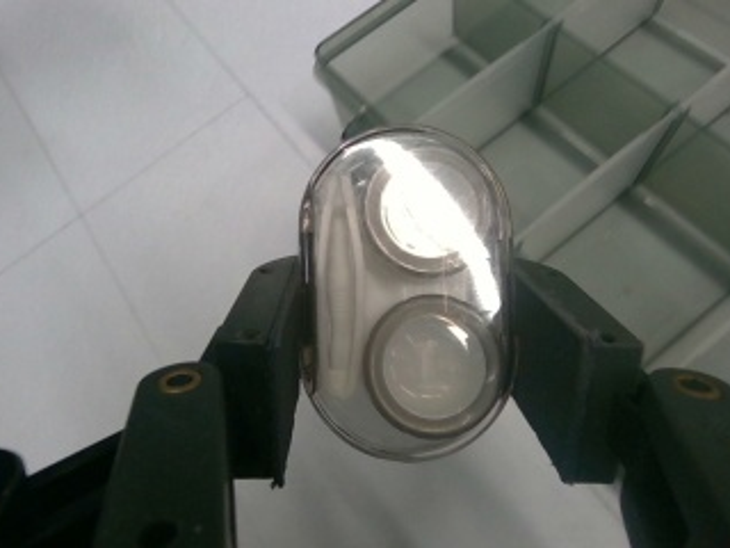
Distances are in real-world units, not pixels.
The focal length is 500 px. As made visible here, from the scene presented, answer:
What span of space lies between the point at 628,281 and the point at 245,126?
16.5 cm

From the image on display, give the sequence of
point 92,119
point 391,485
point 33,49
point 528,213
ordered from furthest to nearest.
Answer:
point 33,49
point 92,119
point 528,213
point 391,485

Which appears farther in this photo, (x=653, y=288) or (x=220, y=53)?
(x=220, y=53)

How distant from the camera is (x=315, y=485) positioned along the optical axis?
16.1cm

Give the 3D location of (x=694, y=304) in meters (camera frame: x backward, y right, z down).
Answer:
(-0.161, 0.107, 0.010)

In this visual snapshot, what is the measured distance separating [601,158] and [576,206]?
0.148ft

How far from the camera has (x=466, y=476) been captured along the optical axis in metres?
0.154

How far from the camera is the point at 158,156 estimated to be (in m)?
0.220

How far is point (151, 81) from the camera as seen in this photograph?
23.8 centimetres

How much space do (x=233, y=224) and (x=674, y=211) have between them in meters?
0.162

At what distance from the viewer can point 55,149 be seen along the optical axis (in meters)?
0.232

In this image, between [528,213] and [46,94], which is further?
[46,94]

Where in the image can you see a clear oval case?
(404,293)

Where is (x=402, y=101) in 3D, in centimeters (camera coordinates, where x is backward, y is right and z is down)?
(-20.7, 1.6, -7.2)

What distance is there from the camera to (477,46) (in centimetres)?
20.4

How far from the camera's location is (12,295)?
20.8 cm

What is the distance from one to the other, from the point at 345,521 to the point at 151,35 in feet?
0.795

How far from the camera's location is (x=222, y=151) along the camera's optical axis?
0.216 metres
